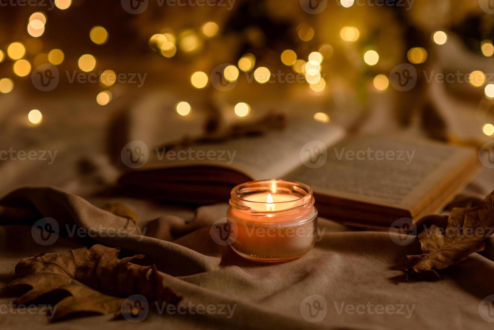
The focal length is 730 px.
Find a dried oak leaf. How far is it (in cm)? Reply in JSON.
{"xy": [89, 280], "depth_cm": 46.8}
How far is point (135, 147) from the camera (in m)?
0.75
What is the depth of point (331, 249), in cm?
52.6
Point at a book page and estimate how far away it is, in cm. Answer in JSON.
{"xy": [254, 151], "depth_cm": 63.8}
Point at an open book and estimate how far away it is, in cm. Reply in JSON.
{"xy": [321, 167], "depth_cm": 63.0}
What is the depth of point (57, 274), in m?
0.47
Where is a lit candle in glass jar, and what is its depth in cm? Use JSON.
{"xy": [272, 220], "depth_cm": 49.6}
